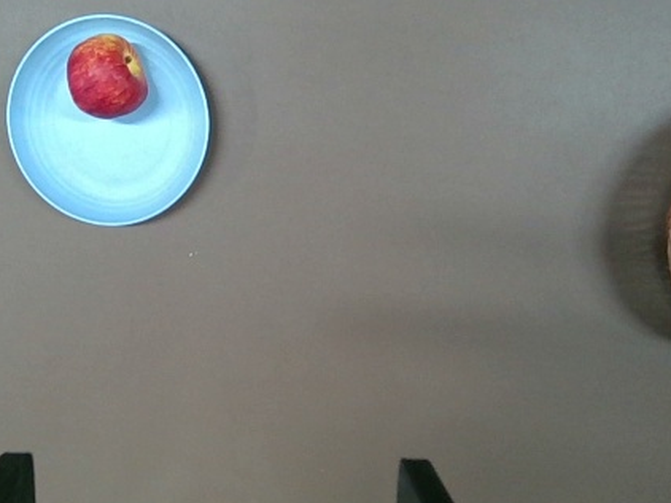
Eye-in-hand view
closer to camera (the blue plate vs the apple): apple
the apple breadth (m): 0.07
